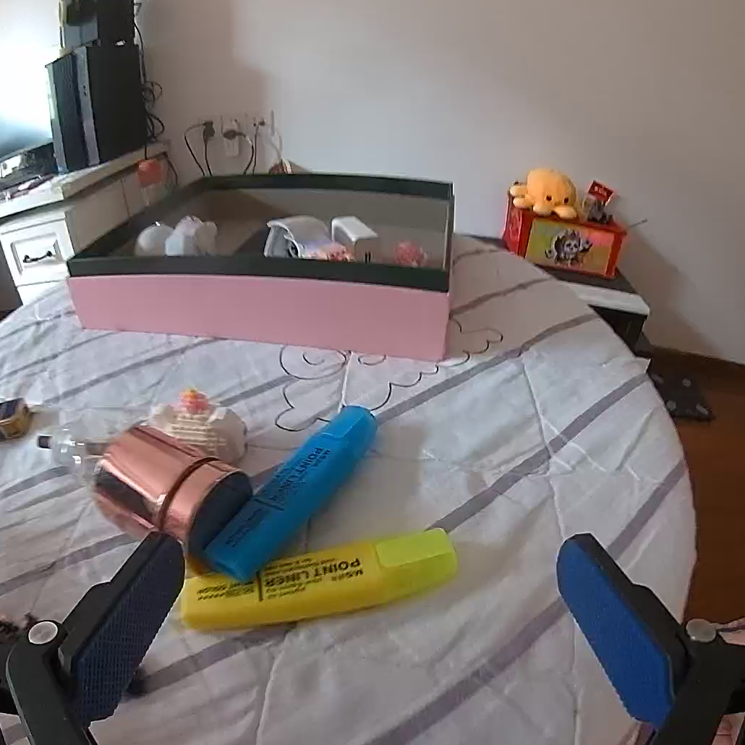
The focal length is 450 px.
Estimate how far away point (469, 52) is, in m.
0.942
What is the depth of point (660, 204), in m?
1.132
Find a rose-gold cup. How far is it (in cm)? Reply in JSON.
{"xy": [152, 482], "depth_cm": 14.7}
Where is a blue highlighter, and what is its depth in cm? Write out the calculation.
Pixel: (330, 456)
Opposite edges: (275, 474), (314, 512)
Apparent span = sqrt((314 - 275)**2 + (512 - 474)**2) = 54 px
Real span ~ 2.3 cm
Depth = focal length * real span / apparent span = 450 * 2.3 / 54 = 19.2 cm
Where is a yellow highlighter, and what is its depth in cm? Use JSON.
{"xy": [349, 577], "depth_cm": 14.9}
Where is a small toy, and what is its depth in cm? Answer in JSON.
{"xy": [547, 192], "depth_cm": 102.2}
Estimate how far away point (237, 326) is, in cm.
27.9
